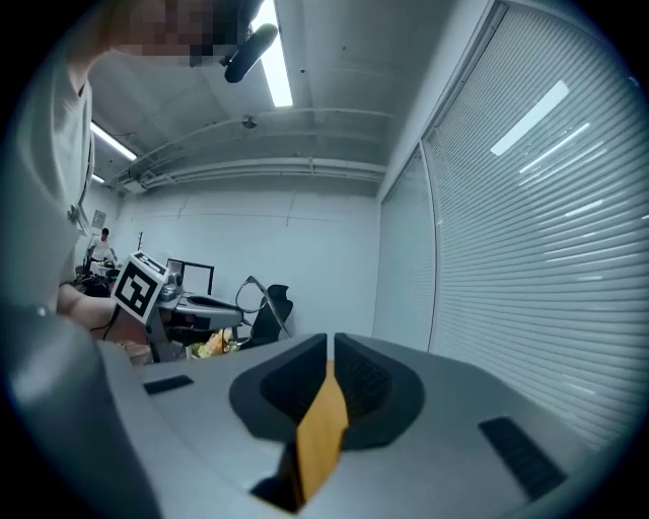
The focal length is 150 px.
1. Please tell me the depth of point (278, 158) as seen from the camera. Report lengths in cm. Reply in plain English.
Relative to the camera, point (278, 158) sits at a depth of 185.7 cm.
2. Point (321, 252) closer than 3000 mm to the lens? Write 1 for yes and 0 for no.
1
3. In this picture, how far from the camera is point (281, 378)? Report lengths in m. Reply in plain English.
Point (281, 378) is at a depth of 0.065 m.
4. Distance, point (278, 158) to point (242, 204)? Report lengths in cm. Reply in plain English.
Measured in 3D, the distance from point (278, 158) to point (242, 204) is 106.5 cm.
